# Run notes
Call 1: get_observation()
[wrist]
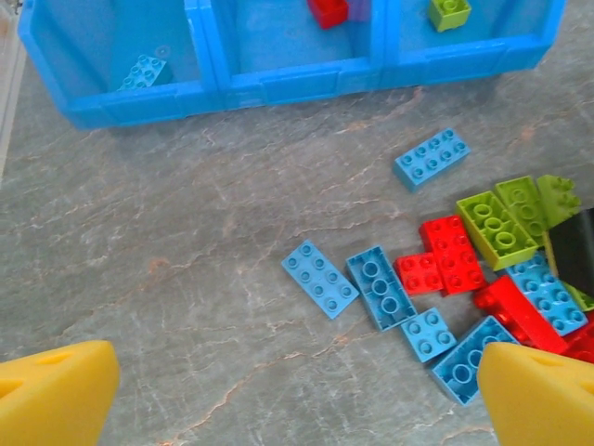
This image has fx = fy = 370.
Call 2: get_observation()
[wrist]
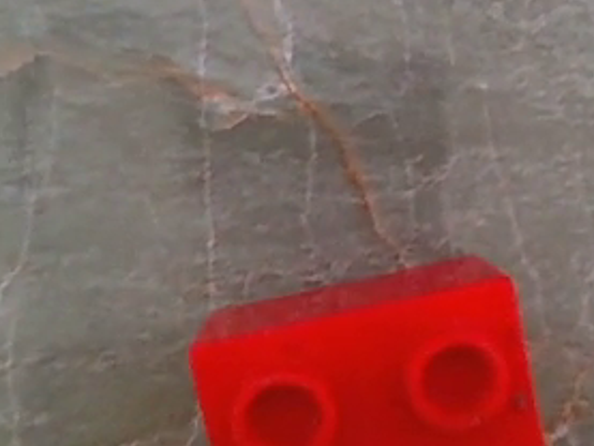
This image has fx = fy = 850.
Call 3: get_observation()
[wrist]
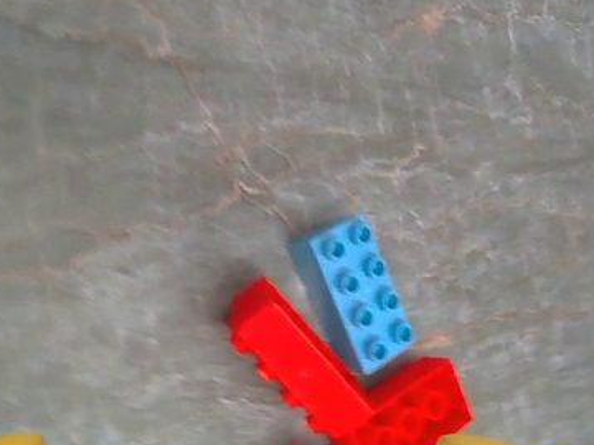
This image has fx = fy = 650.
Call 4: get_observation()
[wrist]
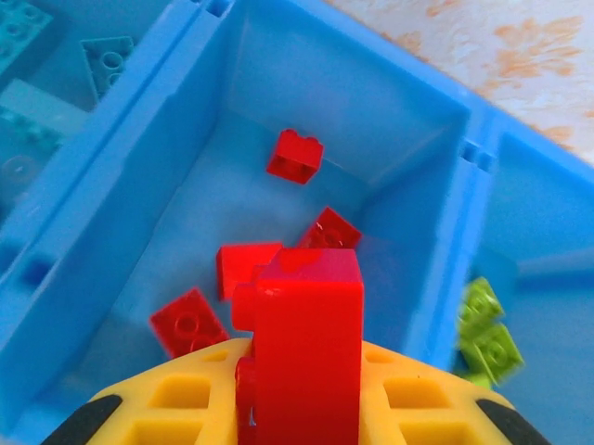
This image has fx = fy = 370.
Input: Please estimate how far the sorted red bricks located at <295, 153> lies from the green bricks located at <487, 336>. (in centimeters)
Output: 19.4 cm
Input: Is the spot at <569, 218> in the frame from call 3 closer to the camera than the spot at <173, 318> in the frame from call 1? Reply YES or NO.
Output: NO
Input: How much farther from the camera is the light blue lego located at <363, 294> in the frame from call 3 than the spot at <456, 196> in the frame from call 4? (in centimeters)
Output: 10.9 cm
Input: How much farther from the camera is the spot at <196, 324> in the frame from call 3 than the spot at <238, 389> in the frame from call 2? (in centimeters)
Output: 18.5 cm
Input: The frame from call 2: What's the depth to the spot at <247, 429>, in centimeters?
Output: 7.8 cm
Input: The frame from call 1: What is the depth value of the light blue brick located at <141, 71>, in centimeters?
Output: 38.9 cm
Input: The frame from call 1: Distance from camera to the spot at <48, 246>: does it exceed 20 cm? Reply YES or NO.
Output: YES
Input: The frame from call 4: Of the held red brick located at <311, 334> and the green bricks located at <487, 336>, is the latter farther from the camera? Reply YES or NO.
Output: YES
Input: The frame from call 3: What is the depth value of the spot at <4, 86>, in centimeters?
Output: 23.3 cm
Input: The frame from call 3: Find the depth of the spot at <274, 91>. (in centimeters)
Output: 29.7 cm
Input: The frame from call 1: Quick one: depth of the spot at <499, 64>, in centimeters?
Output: 34.4 cm
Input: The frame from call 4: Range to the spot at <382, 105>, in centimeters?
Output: 21.4 cm
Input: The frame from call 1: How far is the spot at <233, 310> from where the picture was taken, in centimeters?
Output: 31.9 cm
